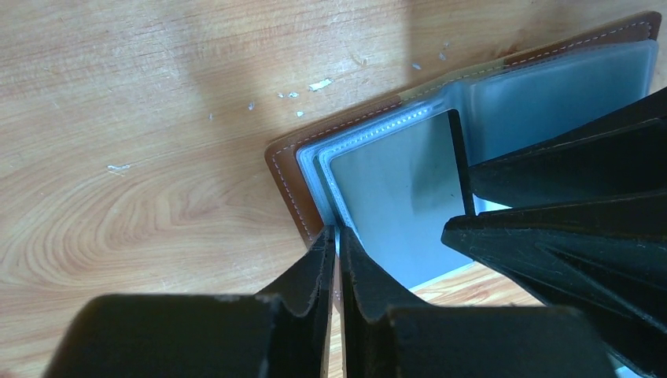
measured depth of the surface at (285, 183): 0.141 metres
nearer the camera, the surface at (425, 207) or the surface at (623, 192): the surface at (623, 192)
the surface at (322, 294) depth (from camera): 0.079 metres
